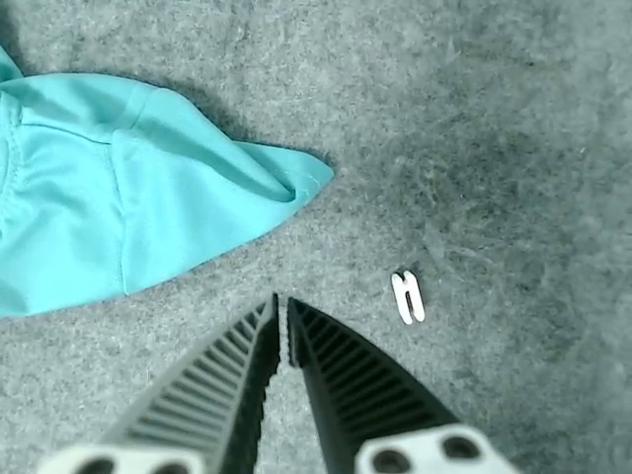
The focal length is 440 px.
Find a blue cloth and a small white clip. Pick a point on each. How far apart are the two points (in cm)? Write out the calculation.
Blue cloth: at (125, 190), depth ≈ 17.6 cm
Small white clip: at (405, 286), depth ≈ 18.5 cm
Gap across the image ≈ 11.9 cm
Depth gap = 18.5 − 17.6 = 0.9 cm
Straight-line distance = √(gap across the image² + depth gap²) = √(11.9² + 0.9²) = 11.9 cm
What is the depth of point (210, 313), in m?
0.195
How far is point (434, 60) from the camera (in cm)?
17.7
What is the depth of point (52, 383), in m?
0.205
